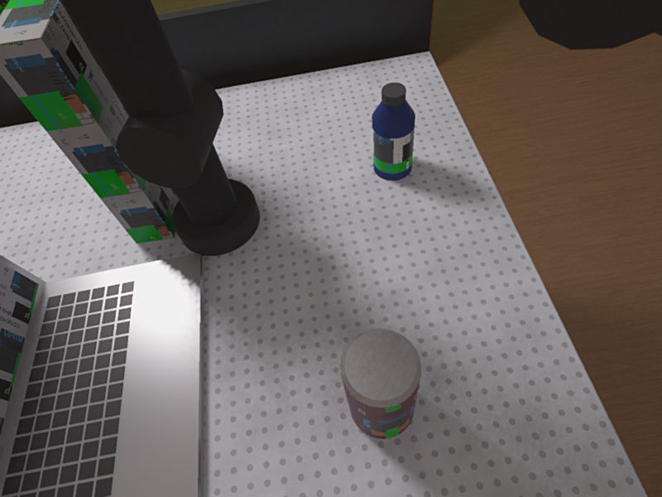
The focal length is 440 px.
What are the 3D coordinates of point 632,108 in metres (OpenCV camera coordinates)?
(1.309, -0.609, 1.923)

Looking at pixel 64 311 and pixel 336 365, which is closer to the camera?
pixel 336 365

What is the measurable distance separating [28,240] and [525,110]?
77.61 inches

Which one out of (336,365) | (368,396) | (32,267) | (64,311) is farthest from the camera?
(32,267)

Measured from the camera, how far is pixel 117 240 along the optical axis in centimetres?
62.4

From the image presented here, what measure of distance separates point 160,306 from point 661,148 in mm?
2025

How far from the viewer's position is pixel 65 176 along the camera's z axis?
0.71 m

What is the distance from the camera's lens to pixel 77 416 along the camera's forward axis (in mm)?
473

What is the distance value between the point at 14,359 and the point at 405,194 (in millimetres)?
517

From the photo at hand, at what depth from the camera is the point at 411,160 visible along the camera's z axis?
622 mm

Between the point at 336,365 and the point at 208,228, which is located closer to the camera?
the point at 336,365

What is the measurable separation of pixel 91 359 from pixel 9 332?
9.8 centimetres

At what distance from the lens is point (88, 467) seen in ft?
1.45

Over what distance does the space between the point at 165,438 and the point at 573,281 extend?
1.43 m

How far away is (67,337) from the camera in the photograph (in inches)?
20.85

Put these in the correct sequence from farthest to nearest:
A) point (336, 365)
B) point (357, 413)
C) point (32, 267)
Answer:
point (32, 267), point (336, 365), point (357, 413)

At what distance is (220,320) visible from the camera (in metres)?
0.54

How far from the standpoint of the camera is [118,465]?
0.44 metres

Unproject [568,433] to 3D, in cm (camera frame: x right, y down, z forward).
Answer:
(22.8, 17.8, 42.6)

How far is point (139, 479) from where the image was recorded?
1.416 ft

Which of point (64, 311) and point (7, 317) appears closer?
point (7, 317)

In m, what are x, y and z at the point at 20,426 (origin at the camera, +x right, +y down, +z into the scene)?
(-0.332, 0.189, 0.473)

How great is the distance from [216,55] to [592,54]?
82.80 inches
